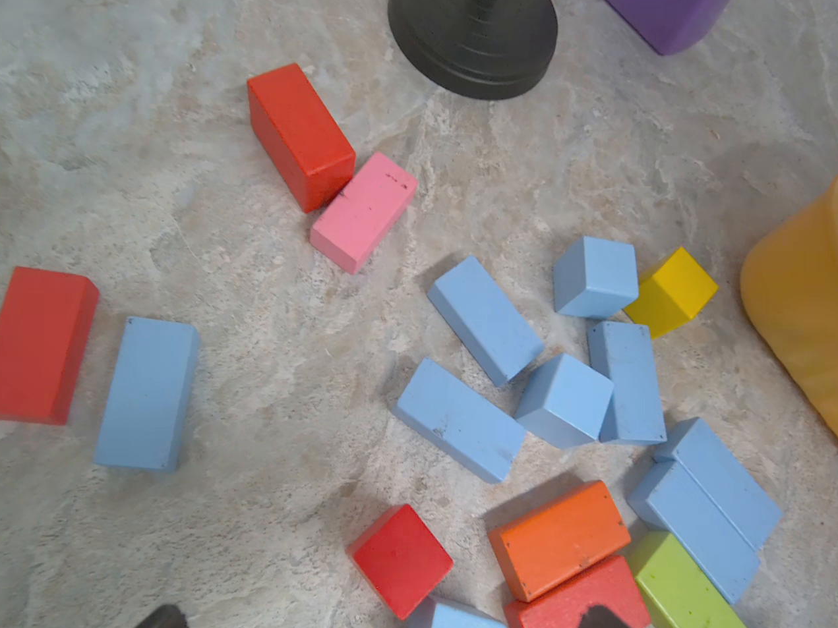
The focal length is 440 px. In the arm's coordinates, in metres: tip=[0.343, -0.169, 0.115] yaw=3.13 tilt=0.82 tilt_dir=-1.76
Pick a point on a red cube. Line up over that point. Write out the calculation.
Red cube: pixel (400, 555)
Spot straight below the gripper: (342, 576)
Offset right in the picture ≈ 0.019 m
Offset up in the picture ≈ 0.009 m
Picture right, in the arm's axes = (cos(yaw), sin(yaw)) = (cos(3.13), sin(3.13)) = (-1.000, 0.012)
Picture up, in the arm's axes = (-sin(yaw), cos(yaw)) = (-0.012, -1.000)
Move = offset right × picture right + offset up × picture up = 0.019 × (-1.000, 0.012) + 0.009 × (-0.012, -1.000) = (-0.019, -0.009) m
Goal = tip + move = (0.343, -0.169) + (-0.019, -0.009) = (0.324, -0.178) m
Distance to move = √((-0.019)² + (-0.009)²) = 0.021 m
Lined up before the move (within 0.02 m)? 0.021 ≥ 0.02, so no
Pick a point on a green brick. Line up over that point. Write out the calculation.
Green brick: pixel (699, 624)
Spot straight below the gripper: (342, 576)
Offset right in the picture ≈ 0.157 m
Offset up in the picture ≈ -0.019 m
Picture right, in the arm's axes = (cos(yaw), sin(yaw)) = (cos(3.13), sin(3.13)) = (-1.000, 0.012)
Picture up, in the arm's axes = (-sin(yaw), cos(yaw)) = (-0.012, -1.000)
Move = offset right × picture right + offset up × picture up = 0.157 × (-1.000, 0.012) + (-0.019) × (-0.012, -1.000) = (-0.157, 0.021) m
Goal = tip + move = (0.343, -0.169) + (-0.157, 0.021) = (0.186, -0.148) m
Distance to move = √((-0.157)² + 0.021²) = 0.158 m
Lined up before the move (within 0.02 m)? 0.158 ≥ 0.02, so no
